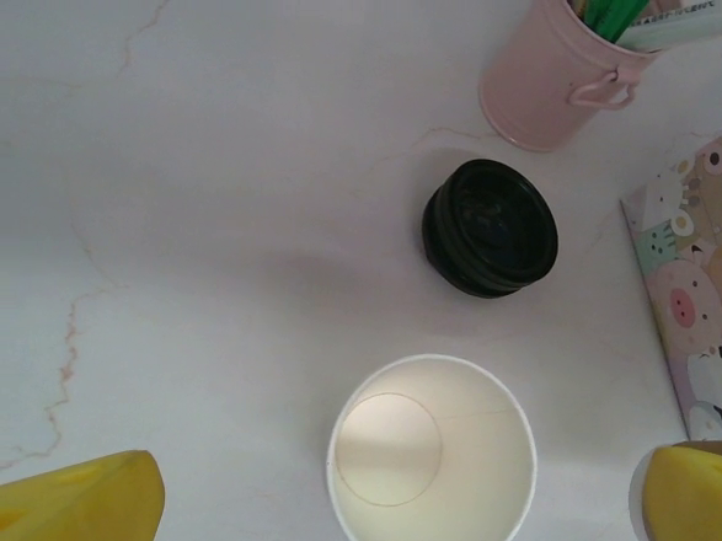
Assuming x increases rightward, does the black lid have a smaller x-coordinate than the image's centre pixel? no
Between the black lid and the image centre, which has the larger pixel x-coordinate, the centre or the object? the object
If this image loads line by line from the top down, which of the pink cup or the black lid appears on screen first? the pink cup
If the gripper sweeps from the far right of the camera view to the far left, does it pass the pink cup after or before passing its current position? before
